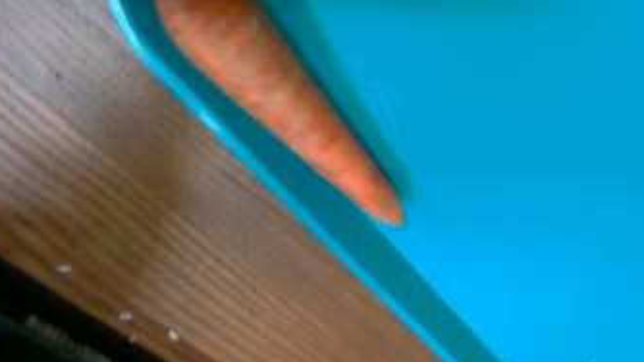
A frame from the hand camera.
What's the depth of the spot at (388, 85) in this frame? About 23 cm
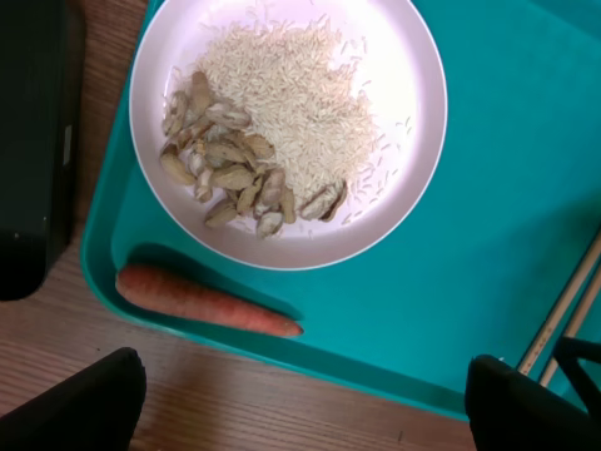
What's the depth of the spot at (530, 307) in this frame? About 31 cm
